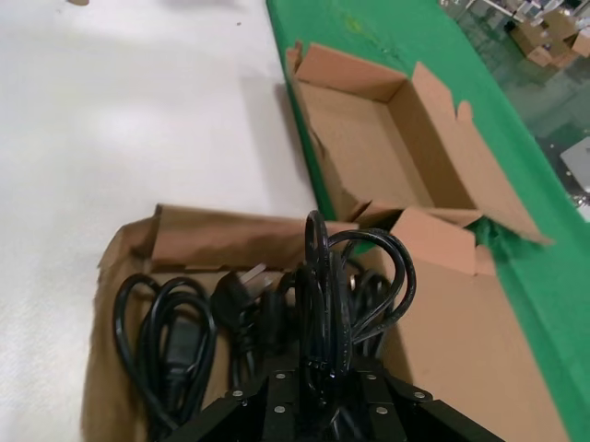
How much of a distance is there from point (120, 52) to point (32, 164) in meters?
0.172

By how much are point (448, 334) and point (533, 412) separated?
4.75 inches

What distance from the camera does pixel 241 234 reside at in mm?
279

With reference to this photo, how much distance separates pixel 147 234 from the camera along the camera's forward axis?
25.7 cm

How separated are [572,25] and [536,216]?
499.5 centimetres

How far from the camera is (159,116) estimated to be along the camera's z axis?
1.204ft

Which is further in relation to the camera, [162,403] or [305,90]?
[305,90]

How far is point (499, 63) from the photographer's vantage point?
3.664 metres

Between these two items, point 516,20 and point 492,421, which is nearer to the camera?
point 492,421

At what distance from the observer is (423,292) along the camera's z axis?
0.359 m

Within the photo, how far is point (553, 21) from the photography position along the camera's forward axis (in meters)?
4.239

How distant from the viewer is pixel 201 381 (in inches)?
8.88

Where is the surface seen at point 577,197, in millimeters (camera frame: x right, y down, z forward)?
(1572, -144, 2000)

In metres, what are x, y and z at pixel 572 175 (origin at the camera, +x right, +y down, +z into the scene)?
(1.638, -0.285, 2.127)

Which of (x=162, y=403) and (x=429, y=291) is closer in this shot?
(x=162, y=403)

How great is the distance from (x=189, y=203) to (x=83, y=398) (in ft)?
0.556

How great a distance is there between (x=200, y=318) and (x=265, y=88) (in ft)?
1.030

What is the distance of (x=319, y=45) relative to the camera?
0.453 metres

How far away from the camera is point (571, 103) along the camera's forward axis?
154.02 inches

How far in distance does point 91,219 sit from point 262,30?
39.0 centimetres

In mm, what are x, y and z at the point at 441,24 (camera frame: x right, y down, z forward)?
(360, -497, 893)

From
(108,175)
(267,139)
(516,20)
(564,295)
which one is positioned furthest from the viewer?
(516,20)

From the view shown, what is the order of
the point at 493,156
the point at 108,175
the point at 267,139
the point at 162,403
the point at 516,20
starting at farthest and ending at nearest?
the point at 516,20 > the point at 493,156 > the point at 267,139 > the point at 108,175 > the point at 162,403
